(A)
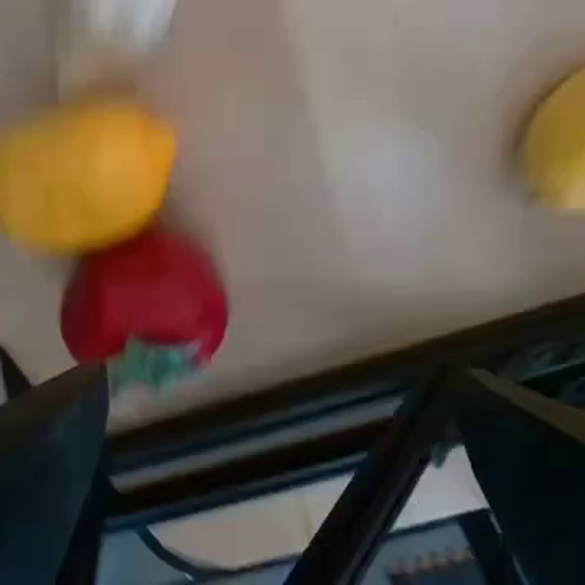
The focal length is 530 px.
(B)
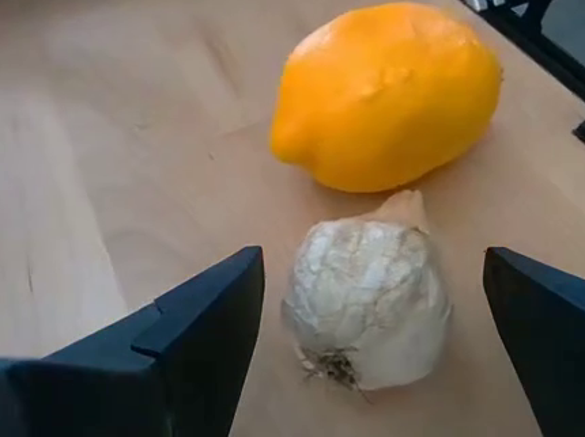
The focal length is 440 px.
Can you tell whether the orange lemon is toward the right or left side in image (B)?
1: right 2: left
1
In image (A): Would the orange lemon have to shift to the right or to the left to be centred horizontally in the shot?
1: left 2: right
2
